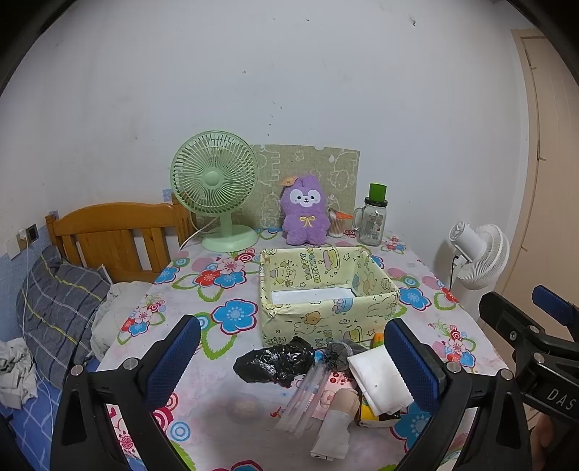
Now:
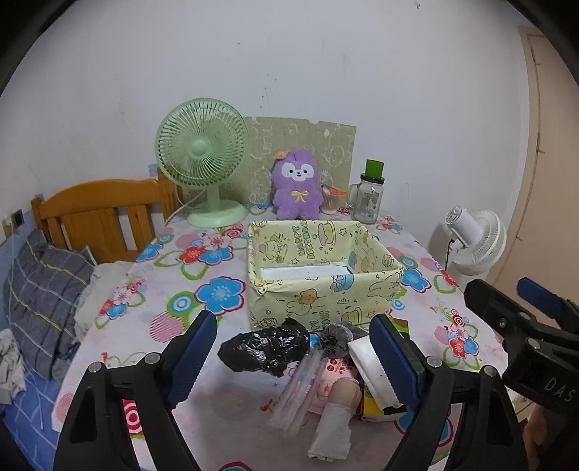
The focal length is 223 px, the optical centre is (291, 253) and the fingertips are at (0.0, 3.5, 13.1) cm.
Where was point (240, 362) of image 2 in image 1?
[253, 375]
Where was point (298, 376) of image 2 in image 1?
[303, 386]
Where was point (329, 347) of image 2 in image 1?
[331, 362]
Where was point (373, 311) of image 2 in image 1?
[373, 329]
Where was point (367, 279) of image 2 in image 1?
[365, 301]
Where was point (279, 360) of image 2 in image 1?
[287, 373]
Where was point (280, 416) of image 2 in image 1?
[287, 420]
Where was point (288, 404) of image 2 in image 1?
[294, 410]
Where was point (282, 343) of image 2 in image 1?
[290, 358]
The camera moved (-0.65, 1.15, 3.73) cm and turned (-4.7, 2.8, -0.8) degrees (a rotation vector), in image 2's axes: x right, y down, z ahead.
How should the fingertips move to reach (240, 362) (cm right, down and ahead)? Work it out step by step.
In image 1: (253, 375)
Lens distortion: too large to triangulate
Depth ≈ 21.8 cm
Right of the camera ≈ -5.6 cm
Down from the camera ≈ 11.9 cm
From the fingertips = (right, down, depth) - fingertips = (-5.6, 11.9, 21.8) - (0.0, 3.5, 13.1) = (-5.6, 8.4, 8.7) cm
Is that point where the fingertips would close? no
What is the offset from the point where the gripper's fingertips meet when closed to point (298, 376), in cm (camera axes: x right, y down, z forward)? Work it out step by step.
In image 1: (303, 386)
Lens distortion: too large to triangulate
Depth ≈ 20.5 cm
Right of the camera ≈ 0.7 cm
Down from the camera ≈ 12.7 cm
From the fingertips = (right, down, depth) - fingertips = (0.7, 12.7, 20.5) - (0.0, 3.5, 13.1) = (0.7, 9.2, 7.4) cm
Is that point where the fingertips would close? no
